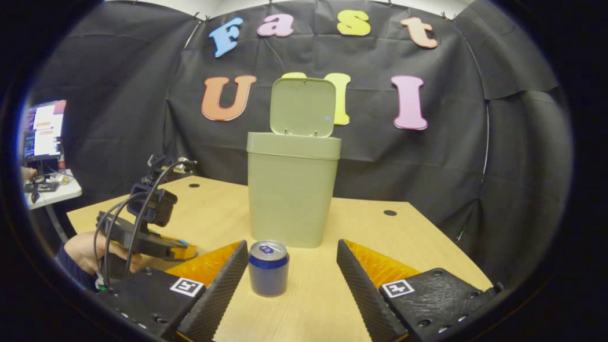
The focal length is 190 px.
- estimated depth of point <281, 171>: 375 millimetres
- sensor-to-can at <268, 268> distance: 229 millimetres
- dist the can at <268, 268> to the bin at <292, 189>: 196 millimetres
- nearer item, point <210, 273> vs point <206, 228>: point <210, 273>
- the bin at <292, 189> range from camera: 384 millimetres
